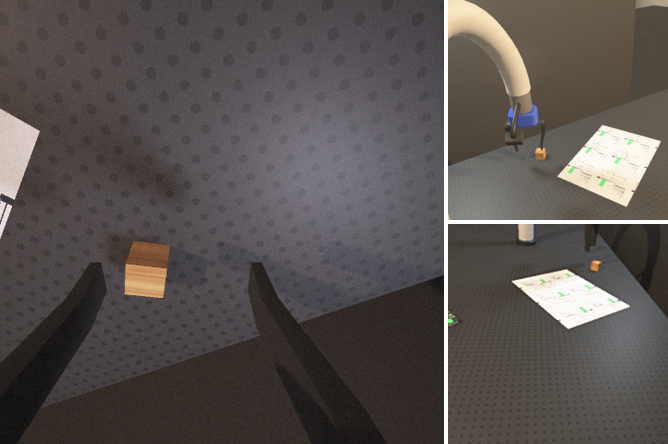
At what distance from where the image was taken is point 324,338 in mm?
509

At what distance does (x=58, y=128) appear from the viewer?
149 mm

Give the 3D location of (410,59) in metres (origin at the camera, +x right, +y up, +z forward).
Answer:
(0.096, 0.084, 0.152)

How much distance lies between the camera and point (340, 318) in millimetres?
527

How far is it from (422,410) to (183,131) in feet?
1.534

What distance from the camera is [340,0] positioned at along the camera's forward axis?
136 millimetres

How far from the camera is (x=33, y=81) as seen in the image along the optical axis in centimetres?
13.7

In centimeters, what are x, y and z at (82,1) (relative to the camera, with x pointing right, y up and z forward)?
(-6.6, 10.3, 12.3)

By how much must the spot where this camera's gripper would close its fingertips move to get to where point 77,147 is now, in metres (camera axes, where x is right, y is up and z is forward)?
(-0.064, 0.071, 0.024)

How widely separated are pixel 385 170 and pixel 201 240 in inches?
4.98

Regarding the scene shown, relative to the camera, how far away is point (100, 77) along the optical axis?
0.457ft

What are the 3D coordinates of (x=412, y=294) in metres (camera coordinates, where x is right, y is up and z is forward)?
(0.329, -0.128, 0.511)

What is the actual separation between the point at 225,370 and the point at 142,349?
1.102 ft

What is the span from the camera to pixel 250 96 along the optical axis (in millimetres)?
152

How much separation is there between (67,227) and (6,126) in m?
0.070

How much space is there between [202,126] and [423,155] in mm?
137

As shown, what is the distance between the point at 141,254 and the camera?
0.590 feet

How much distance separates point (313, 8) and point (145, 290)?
182 millimetres

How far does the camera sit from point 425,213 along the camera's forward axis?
20.2 cm
